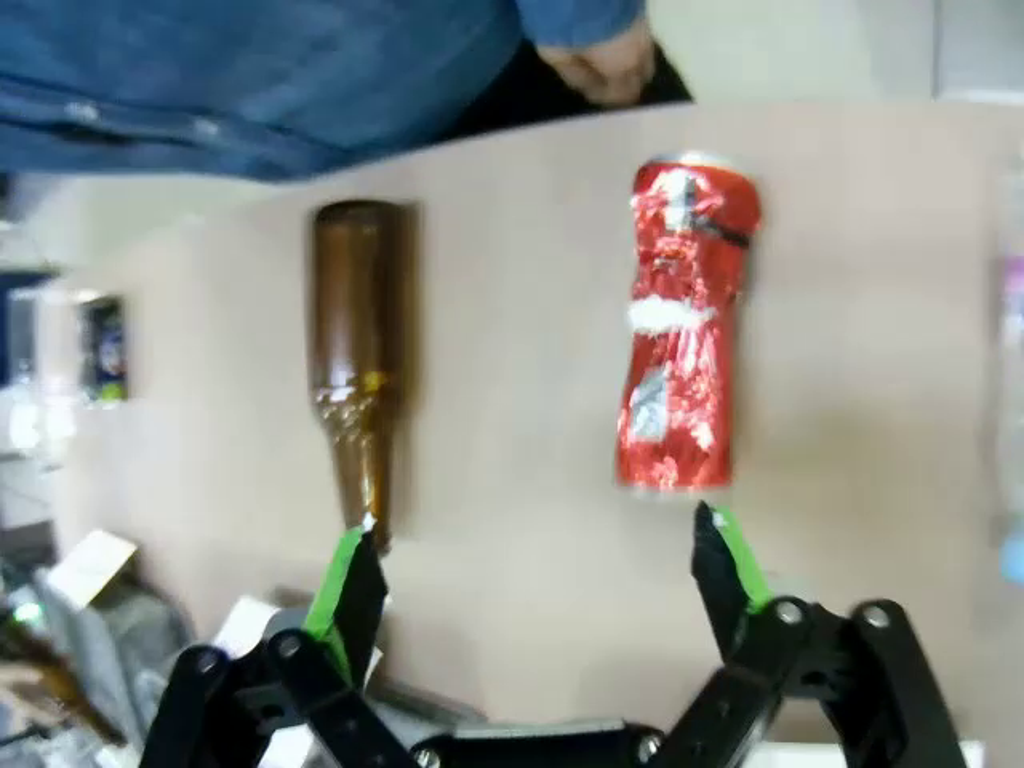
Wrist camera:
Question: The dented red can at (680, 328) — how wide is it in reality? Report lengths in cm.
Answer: ~4.3 cm

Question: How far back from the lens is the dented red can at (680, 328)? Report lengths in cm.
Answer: ~21.5 cm

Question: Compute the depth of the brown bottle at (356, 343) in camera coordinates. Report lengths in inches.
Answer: ~11.6 in

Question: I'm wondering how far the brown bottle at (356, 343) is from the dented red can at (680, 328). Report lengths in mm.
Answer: ~165 mm

